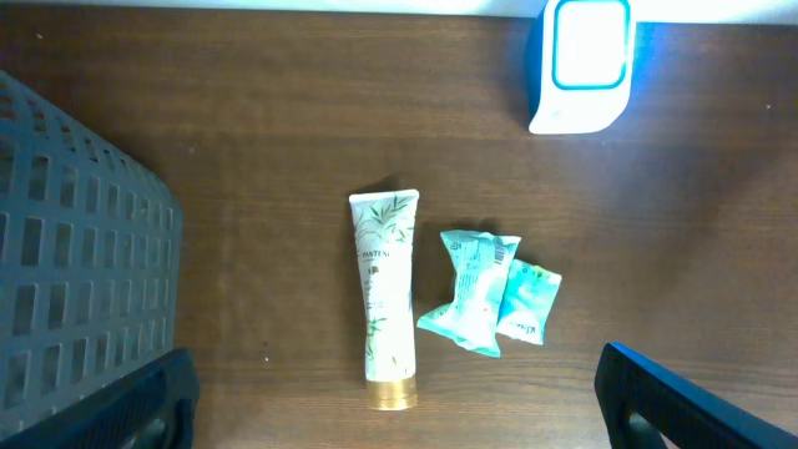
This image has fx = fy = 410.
Quick one: left or right to line the gripper up with the teal pouch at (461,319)?
Right.
As seen in the frame, should the teal pouch be carried up or down to reach the gold cap at (392,394)?
Down.
